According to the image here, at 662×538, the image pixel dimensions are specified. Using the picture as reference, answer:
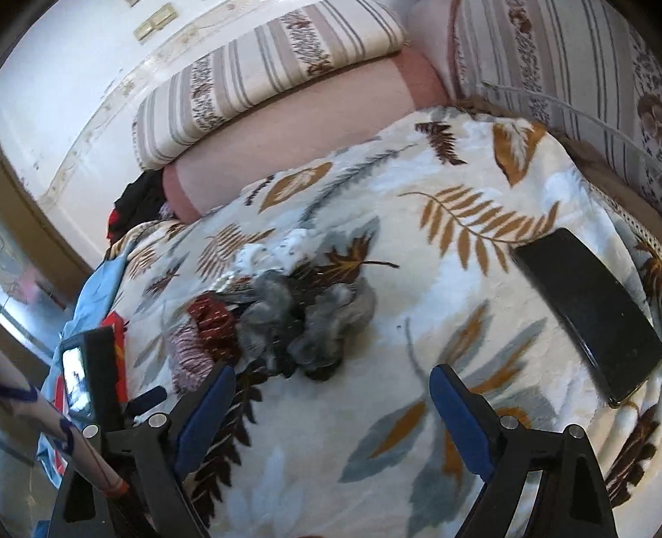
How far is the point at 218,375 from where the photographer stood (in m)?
0.10

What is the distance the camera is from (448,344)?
17.3 cm

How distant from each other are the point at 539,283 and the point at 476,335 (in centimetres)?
7.1

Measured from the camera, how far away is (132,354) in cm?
33.9

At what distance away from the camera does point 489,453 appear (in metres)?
0.05

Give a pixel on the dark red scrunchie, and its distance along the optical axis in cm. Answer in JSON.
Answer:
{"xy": [212, 315], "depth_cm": 22.6}

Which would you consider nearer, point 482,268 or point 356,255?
point 482,268

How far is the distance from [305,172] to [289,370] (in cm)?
43.6

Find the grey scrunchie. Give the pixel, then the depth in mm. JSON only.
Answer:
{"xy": [319, 312], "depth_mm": 177}

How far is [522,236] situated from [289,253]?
8.99 inches

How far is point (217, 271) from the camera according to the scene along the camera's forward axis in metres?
0.39

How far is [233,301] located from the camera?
234 millimetres

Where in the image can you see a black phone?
[589, 308]

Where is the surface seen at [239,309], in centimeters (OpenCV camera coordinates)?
(-8.3, 3.6, 23.0)

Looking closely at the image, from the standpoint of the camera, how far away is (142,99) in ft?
2.12

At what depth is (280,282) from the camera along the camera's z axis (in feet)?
0.70

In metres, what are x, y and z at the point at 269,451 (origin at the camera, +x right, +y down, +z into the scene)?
(-0.048, 0.139, 0.166)

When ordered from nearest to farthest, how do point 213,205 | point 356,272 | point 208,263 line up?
point 356,272 → point 208,263 → point 213,205

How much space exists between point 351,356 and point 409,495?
0.382 ft

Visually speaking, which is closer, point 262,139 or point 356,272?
point 356,272
